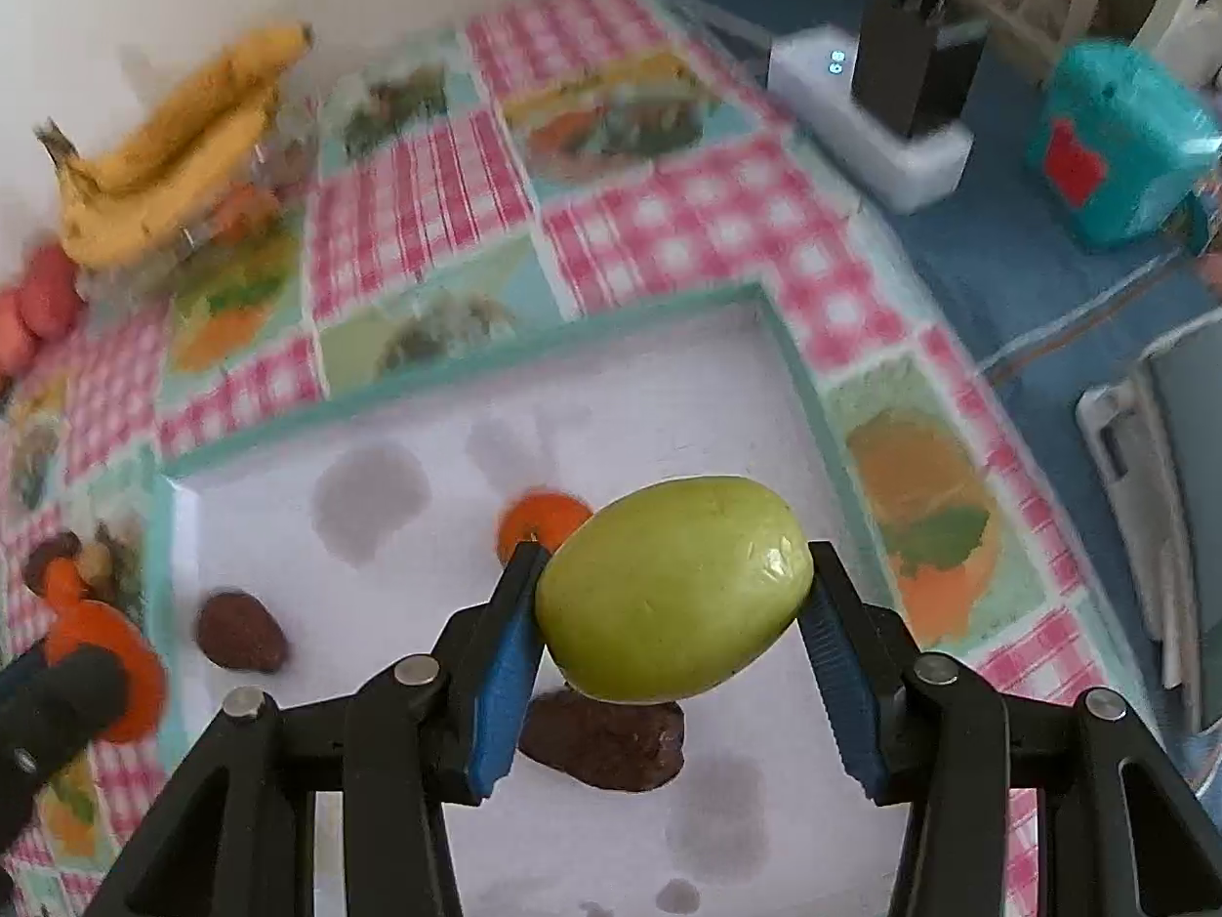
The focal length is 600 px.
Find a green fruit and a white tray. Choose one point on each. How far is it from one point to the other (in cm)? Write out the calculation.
Green fruit: at (679, 579), depth ≈ 9.5 cm
White tray: at (690, 386), depth ≈ 23.3 cm
Offset across the image ≈ 3.6 cm
Depth offset = 23.3 − 9.5 = 13.8 cm
Distance = √(offset across the image² + depth offset²) = √(3.6² + 13.8²) = 14.3 cm
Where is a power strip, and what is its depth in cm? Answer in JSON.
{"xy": [809, 68], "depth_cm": 27.4}
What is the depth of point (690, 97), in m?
0.303
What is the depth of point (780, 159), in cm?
27.0
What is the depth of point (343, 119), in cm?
34.5
